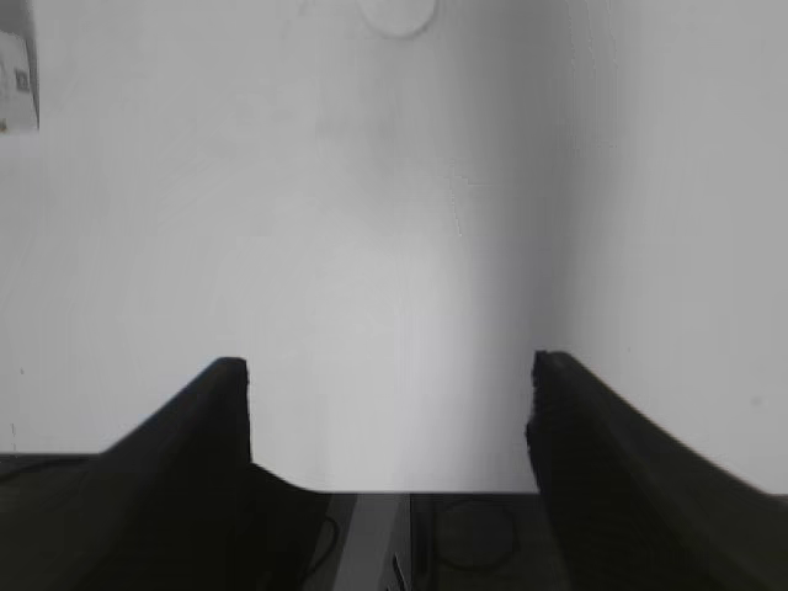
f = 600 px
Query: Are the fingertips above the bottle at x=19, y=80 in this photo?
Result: No.
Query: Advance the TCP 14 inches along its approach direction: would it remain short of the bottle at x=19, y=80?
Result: No
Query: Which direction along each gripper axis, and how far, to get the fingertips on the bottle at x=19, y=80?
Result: You'd move 197 millimetres left, 32 millimetres up and 249 millimetres forward.
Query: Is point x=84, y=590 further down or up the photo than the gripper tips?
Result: In the photo, point x=84, y=590 appears further down.
